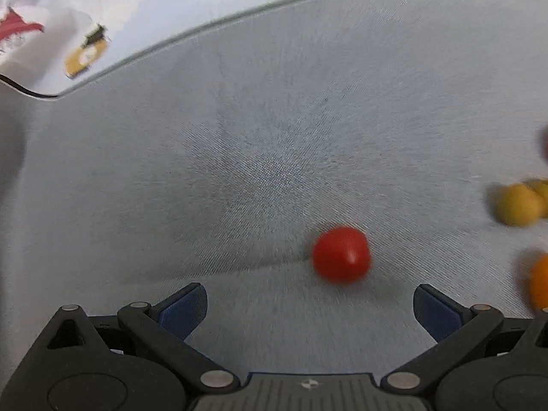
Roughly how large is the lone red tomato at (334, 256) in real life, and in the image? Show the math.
Real size ≈ 3.0 cm
Edges: (312, 261), (370, 250)
Size in pixels = √((370 − 312)² + (261 − 250)²) = 59 px
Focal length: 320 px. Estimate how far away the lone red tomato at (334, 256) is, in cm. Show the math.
Depth = focal length × real size ÷ size in pixels = 320 × 3.0 ÷ 59 = 16.3 cm
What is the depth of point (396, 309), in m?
0.157
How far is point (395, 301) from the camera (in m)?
0.158
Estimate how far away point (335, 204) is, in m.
0.175
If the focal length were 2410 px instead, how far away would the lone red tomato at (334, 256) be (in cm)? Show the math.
Depth = focal length × real size ÷ size in pixels = 2410 × 3.0 ÷ 59 = 122.5 cm
